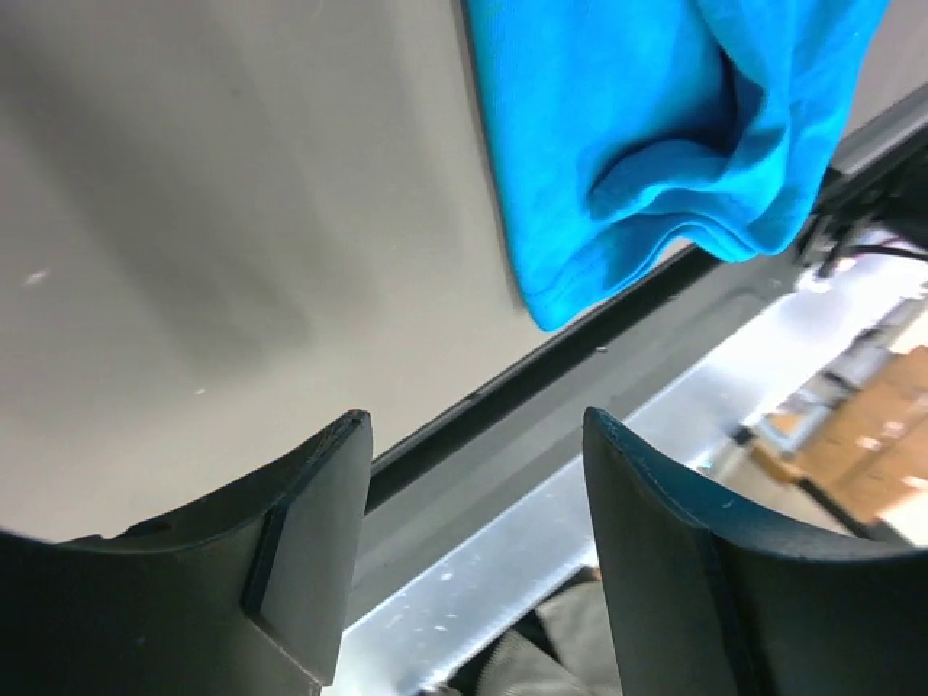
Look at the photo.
What's the approach distance from the fingertips to the teal cloth at (648, 122)?
A: 0.190 m
B: 0.120 m
C: 0.076 m
D: 0.300 m
C: 0.076 m
is the gripper right of the teal cloth at (648, 122)
A: Yes
B: No
B: No
